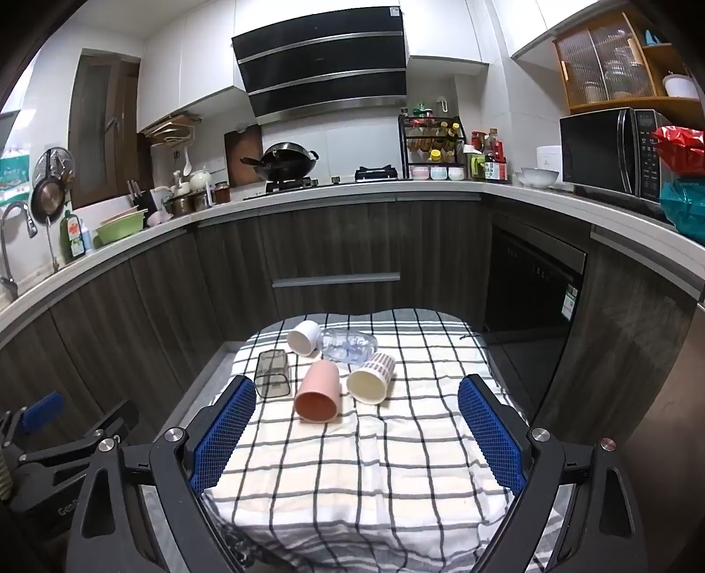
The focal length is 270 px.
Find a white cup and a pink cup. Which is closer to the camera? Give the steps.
White cup: pixel (302, 339), depth ≈ 59.2 cm
Pink cup: pixel (317, 403), depth ≈ 43.4 cm
Compare the depths: 43.4 < 59.2
Answer: pink cup
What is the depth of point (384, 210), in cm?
104.9
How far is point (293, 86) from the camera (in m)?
1.12
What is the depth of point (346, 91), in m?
1.15
